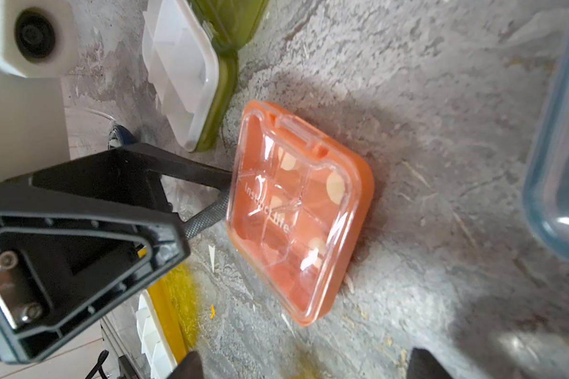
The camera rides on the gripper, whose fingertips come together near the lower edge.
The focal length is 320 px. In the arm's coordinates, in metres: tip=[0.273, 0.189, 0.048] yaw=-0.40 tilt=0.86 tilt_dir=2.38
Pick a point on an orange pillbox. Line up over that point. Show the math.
Orange pillbox: at (296, 213)
Going straight down, the gripper lands at: (387, 317)
Offset right in the image ≈ -0.036 m
Offset up in the image ≈ 0.033 m
Image right, in the arm's axes = (cos(yaw), sin(yaw)) = (cos(-0.40), sin(-0.40)) = (0.921, -0.389)
Image up, in the arm's axes = (-sin(yaw), cos(yaw)) = (0.389, 0.921)
Move = offset right · image right + offset up · image up = -0.036 · (0.921, -0.389) + 0.033 · (0.389, 0.921) = (-0.020, 0.044) m
New position = tip + move = (0.273, 0.189) + (-0.020, 0.044) = (0.253, 0.233) m
Distance to move = √((-0.020)² + 0.044²) = 0.048 m
Already lined up (within 0.02 m)? 0.048 ≥ 0.02, so no
